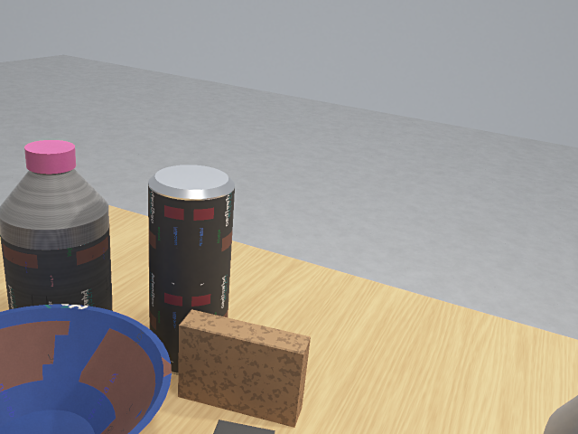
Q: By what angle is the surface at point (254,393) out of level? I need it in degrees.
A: 90
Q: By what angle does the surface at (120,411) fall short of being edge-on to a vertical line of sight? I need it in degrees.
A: 40
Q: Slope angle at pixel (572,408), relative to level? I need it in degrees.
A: 65
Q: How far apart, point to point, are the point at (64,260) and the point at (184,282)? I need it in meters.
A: 0.08
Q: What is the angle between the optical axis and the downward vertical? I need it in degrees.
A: 67
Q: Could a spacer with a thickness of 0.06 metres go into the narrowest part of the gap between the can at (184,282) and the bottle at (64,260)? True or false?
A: False
